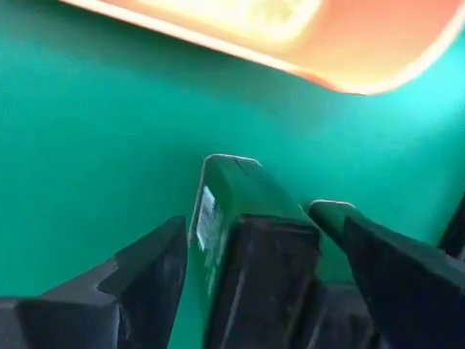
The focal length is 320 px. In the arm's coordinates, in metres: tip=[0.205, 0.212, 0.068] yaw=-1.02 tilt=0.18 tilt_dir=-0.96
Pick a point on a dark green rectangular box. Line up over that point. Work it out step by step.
Dark green rectangular box: at (240, 233)
Where the gripper would land: (270, 229)
Offset right in the image ≈ -0.012 m
Offset up in the image ≈ 0.004 m
Image right, in the arm's axes = (cos(yaw), sin(yaw)) = (cos(-1.02), sin(-1.02)) = (0.523, -0.852)
Image up, in the arm's axes = (-sin(yaw), cos(yaw)) = (0.852, 0.523)
Move = offset right · image right + offset up · image up = -0.012 · (0.523, -0.852) + 0.004 · (0.852, 0.523) = (-0.003, 0.012) m
Goal = tip + move = (0.205, 0.212) + (-0.003, 0.012) = (0.202, 0.224) m
Distance to move = √((-0.003)² + 0.012²) = 0.012 m
Lined up to begin with (within 0.02 m)? 0.012 < 0.02, so yes
